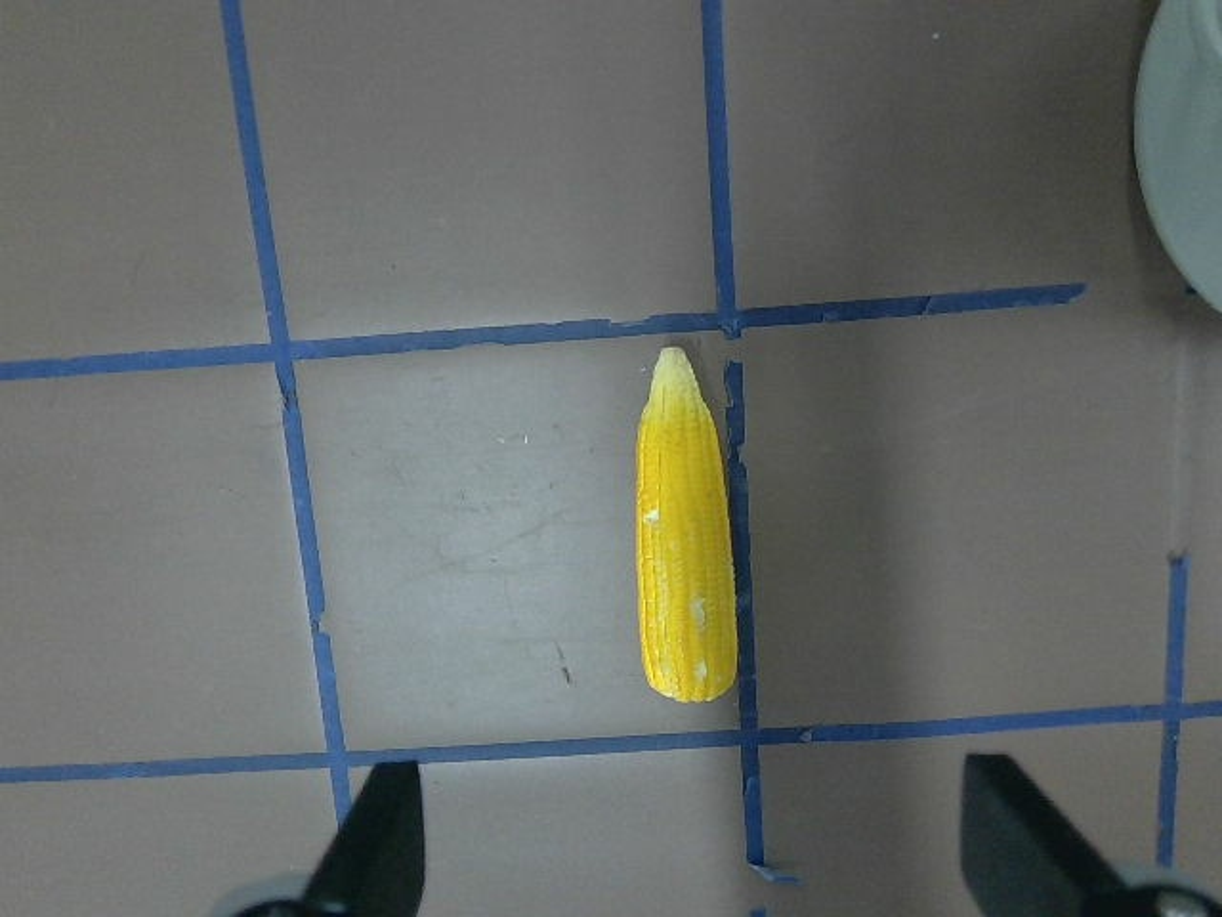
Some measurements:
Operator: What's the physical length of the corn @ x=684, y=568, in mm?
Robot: I make the corn @ x=684, y=568 about 180 millimetres.
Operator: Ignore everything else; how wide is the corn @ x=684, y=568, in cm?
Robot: Approximately 4.5 centimetres.
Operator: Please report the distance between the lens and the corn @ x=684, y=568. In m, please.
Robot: 0.440 metres or so.
